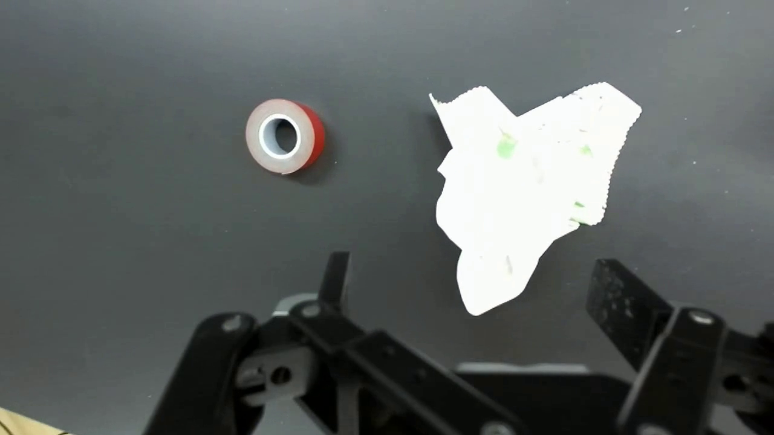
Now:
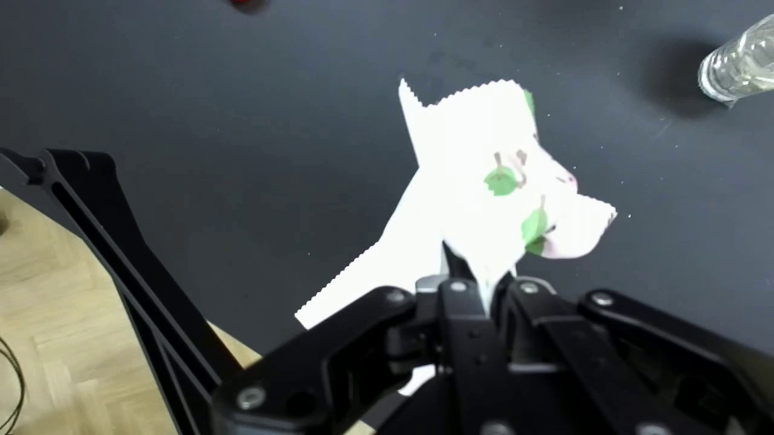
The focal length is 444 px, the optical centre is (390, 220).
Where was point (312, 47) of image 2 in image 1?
[418, 211]
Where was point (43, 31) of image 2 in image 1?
[64, 250]
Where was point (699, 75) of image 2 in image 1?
out of view
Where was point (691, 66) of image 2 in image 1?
out of view
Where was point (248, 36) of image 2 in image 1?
[328, 212]
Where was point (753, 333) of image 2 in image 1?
out of view
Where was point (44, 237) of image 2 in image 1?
hidden
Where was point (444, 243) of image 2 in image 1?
moved
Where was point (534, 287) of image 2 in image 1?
on the gripper
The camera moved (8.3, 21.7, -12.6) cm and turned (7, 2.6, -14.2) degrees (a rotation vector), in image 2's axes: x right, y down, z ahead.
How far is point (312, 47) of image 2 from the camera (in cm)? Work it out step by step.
In image 1: (418, 211)
Lens distortion: small
Corrected for the turn = (418, 211) rotated by (-7, -2.6, 14.2) degrees = (393, 270)
Shift in y = 270 - 47 = 223 px
Pixels from centre = 270 - 220 = 50 px
Depth = (focal length * move down - pixels from centre * move ahead) / shift = (444 * 21.7 - 50 * (-12.6)) / 223 = (9634.8 - (-630)) / 223 = 10264.8 / 223 = 46.0 cm
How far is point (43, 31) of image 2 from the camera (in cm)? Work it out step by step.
In image 1: (64, 250)
Lens distortion: small
Corrected for the turn = (64, 250) rotated by (-7, -2.6, 14.2) degrees = (26, 219)
Shift in y = 219 - 31 = 188 px
Pixels from centre = 219 - 220 = -1 px
Depth = (focal length * move down - pixels from centre * move ahead) / shift = (444 * 21.7 - (-1) * (-12.6)) / 188 = (9634.8 - 12.6) / 188 = 9622.2 / 188 = 51.2 cm
